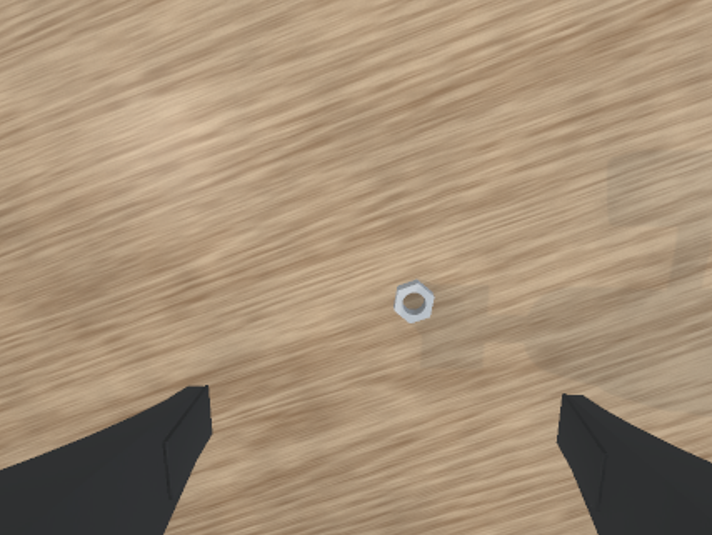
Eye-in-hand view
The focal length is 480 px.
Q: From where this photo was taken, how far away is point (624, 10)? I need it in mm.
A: About 223 mm
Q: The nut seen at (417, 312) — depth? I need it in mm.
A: About 253 mm
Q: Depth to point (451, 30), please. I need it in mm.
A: About 230 mm
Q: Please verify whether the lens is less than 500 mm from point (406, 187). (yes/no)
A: Yes
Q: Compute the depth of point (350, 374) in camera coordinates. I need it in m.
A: About 0.269 m
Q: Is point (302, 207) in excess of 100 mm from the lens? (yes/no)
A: Yes
